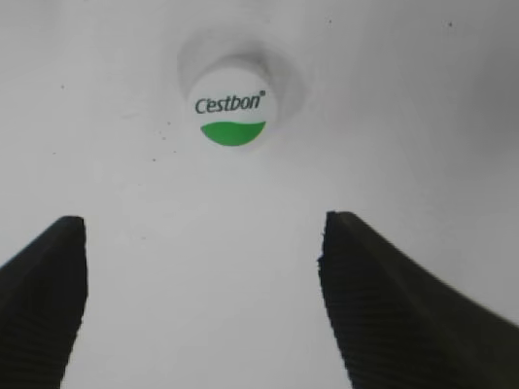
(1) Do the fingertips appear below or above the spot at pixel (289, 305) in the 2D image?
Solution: above
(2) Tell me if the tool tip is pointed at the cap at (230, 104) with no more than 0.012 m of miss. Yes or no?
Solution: no
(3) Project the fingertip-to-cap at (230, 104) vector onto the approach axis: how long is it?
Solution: 0.03 m
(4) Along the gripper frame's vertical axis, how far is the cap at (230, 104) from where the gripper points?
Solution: up: 0.03 m
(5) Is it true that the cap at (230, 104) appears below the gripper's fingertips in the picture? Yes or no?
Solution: no
